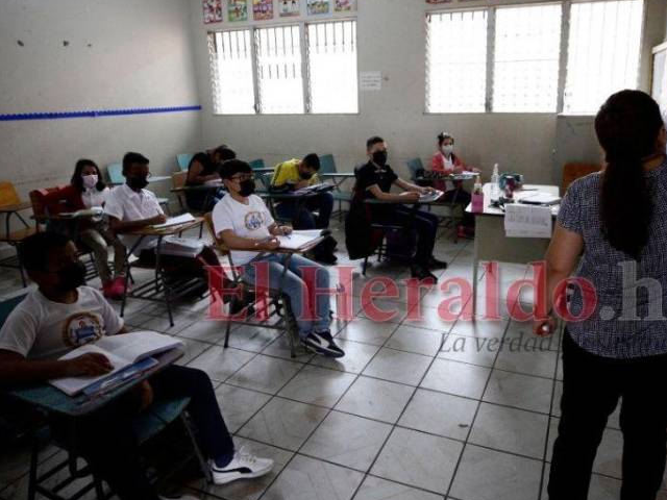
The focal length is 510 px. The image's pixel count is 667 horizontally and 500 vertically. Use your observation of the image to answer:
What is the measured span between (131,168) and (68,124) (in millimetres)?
2386

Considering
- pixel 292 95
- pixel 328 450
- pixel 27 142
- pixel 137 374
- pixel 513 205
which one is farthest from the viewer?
pixel 292 95

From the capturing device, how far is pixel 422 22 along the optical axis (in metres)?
5.97

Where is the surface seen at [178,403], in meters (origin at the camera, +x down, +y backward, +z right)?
(0.58, -1.97, -0.58)

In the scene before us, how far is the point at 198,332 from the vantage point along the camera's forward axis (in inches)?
140

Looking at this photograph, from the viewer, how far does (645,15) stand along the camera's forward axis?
5009mm

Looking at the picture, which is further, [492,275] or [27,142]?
[27,142]

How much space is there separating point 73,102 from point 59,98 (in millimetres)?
150

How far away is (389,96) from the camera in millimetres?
6351

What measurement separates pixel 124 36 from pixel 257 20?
5.58 ft

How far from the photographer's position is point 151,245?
12.9 ft

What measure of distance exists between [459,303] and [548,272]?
2.41m

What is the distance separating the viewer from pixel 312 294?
316 centimetres

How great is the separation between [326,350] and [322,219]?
2472mm

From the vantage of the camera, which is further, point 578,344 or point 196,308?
point 196,308

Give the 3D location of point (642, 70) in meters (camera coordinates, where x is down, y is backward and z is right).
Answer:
(-1.90, -5.12, 3.27)

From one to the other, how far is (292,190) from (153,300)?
1564 mm

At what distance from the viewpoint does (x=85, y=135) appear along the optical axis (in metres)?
5.95

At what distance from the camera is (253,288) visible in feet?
10.3

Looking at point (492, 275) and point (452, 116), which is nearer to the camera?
point (492, 275)

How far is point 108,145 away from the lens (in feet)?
20.4

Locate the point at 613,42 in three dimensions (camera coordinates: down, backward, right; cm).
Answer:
(-226, -528, 305)

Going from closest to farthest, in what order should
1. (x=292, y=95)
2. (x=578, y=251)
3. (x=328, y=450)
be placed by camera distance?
(x=578, y=251), (x=328, y=450), (x=292, y=95)
